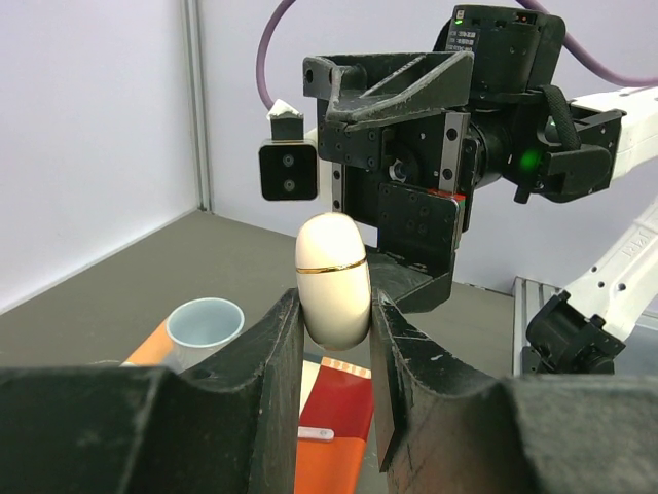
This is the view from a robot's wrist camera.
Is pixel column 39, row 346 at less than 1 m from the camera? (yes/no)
yes
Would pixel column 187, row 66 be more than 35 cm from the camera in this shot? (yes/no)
yes
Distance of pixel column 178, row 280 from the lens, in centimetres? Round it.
69 cm
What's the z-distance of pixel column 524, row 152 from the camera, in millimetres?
279 mm
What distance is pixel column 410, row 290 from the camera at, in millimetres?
188 mm
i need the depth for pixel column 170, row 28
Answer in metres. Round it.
0.77 m
